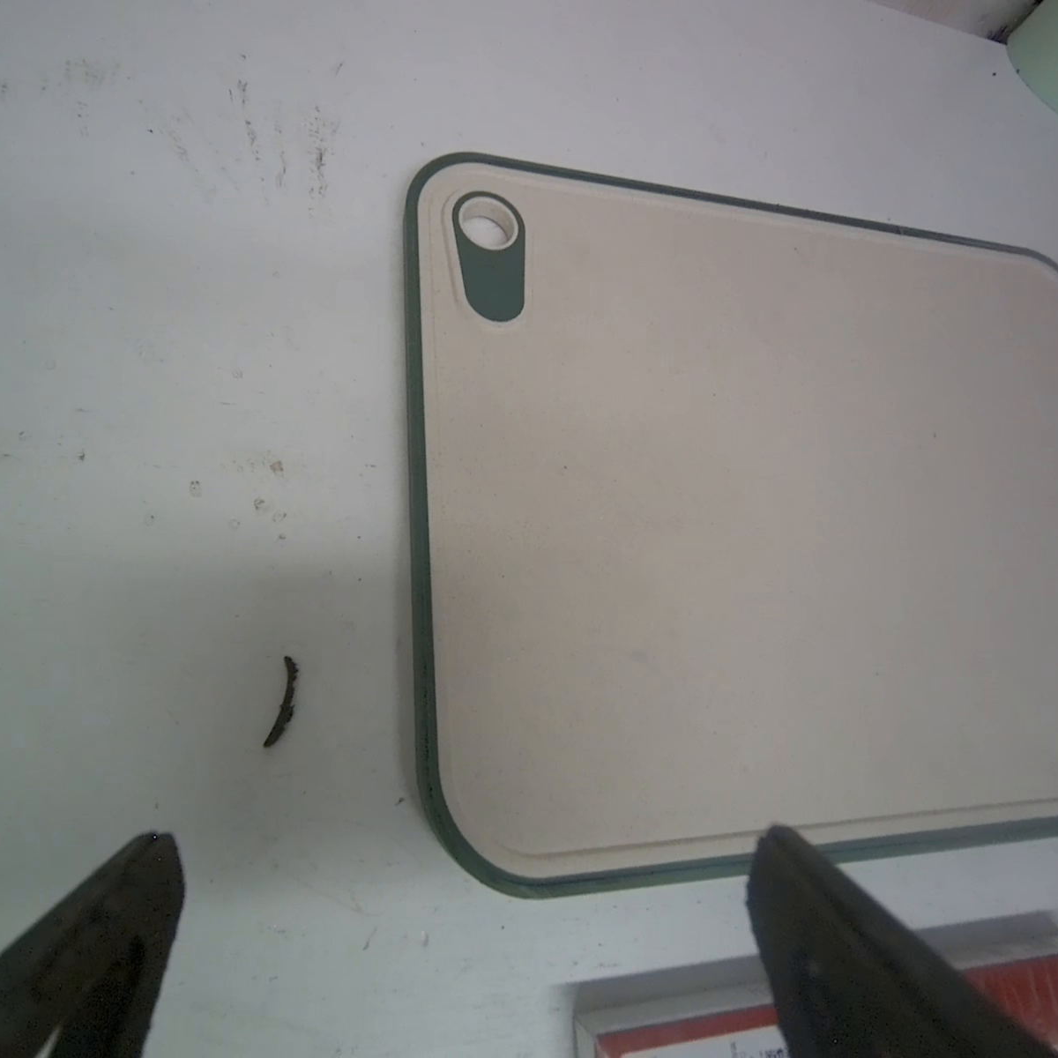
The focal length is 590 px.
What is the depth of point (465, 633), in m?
0.201
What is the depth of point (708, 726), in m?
0.209
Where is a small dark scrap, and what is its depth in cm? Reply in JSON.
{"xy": [286, 711], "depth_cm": 18.2}
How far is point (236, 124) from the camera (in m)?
0.257
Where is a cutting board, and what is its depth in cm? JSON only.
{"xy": [821, 578], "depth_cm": 24.0}
